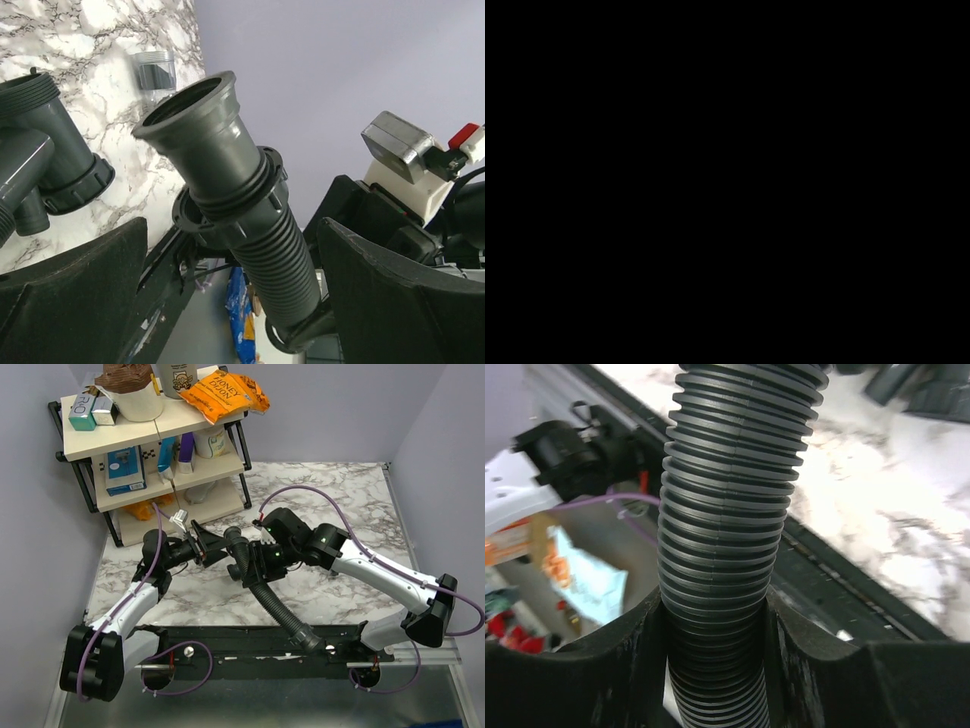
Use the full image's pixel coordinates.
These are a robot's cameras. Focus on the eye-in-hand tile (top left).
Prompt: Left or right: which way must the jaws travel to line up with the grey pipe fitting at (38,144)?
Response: left

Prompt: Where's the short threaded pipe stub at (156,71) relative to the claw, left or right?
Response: left

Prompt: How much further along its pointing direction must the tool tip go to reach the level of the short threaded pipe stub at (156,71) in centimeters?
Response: 32

